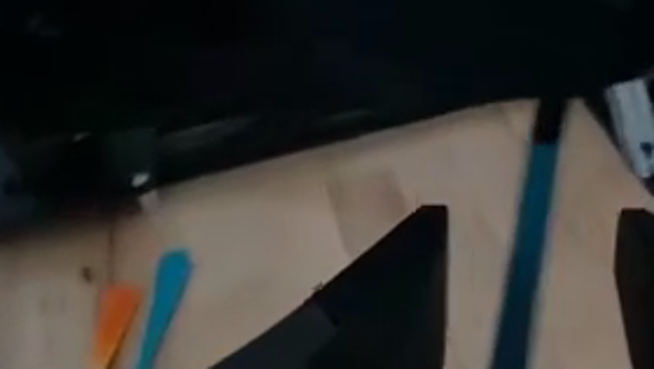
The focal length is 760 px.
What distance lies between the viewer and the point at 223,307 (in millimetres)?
459

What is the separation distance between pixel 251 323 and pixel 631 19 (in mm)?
390

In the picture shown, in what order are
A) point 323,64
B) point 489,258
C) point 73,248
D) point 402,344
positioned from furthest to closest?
point 73,248
point 489,258
point 323,64
point 402,344

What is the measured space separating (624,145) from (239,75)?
44.3 centimetres

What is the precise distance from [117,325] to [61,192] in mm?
108

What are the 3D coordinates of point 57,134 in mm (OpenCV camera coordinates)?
(-36, -7, 111)

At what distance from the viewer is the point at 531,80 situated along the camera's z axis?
0.079 metres

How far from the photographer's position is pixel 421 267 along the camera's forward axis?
0.083 m

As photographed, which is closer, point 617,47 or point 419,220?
point 617,47

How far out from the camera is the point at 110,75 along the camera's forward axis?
0.107 meters

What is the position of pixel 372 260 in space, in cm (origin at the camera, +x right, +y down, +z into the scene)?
(0.5, 0.8, 8.7)

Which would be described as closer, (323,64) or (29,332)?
(323,64)

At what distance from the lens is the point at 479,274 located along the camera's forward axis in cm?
44.2

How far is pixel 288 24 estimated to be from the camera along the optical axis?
0.089 meters

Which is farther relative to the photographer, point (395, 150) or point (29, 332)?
point (395, 150)

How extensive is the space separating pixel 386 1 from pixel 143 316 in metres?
0.410

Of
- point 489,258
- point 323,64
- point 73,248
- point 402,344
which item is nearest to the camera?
point 402,344

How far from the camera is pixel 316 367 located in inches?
2.53

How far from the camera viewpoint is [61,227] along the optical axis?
52.7cm

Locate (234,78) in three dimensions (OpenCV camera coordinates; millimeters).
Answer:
(-11, -13, 97)

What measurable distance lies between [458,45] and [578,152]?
44.4 centimetres

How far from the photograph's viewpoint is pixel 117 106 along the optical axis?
0.357 feet

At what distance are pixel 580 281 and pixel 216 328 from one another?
0.681ft
